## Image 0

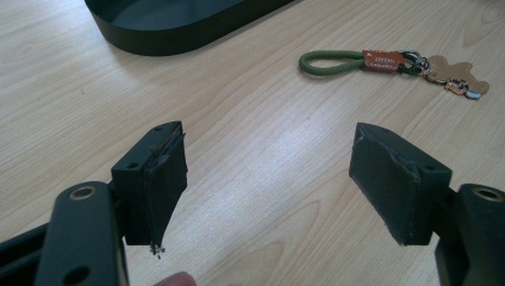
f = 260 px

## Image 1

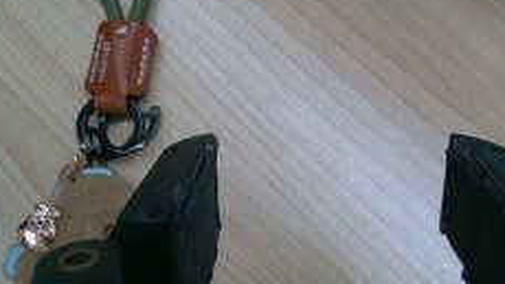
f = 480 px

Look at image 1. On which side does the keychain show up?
Left.
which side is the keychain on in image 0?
Right.
